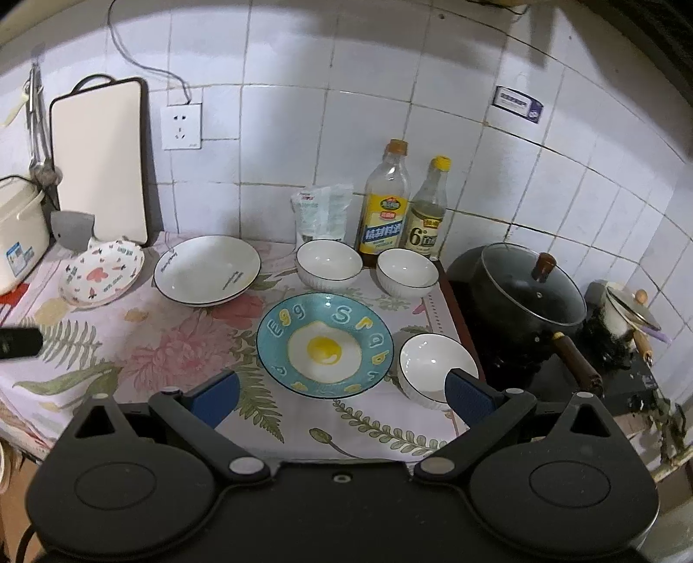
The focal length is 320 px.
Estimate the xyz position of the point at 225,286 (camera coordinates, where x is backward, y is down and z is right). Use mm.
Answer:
(-550, -23, -204)

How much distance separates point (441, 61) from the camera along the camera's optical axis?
1.430 feet

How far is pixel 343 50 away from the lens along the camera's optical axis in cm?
42.8

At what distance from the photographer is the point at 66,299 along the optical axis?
0.438 metres

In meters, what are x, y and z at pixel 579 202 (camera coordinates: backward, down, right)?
(-0.613, -0.242, 0.598)

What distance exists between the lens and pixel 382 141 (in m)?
0.549

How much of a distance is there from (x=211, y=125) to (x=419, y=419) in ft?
2.018

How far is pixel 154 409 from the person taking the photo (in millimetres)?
75

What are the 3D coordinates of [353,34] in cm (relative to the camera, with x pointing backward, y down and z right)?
(-40.7, -44.9, 2.2)

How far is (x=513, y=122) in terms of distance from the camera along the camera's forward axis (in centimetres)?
50.3

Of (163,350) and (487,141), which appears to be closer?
(163,350)

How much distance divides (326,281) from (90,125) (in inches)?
23.43

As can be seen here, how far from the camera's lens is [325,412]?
0.411 metres

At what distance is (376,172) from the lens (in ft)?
1.899

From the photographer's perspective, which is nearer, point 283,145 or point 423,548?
point 423,548

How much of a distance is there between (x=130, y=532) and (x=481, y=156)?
69.9 cm

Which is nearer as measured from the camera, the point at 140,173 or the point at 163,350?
the point at 163,350

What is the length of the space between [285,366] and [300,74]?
48.5 cm

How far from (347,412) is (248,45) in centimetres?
61.3

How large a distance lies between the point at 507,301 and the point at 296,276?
387mm

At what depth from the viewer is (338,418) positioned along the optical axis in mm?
406
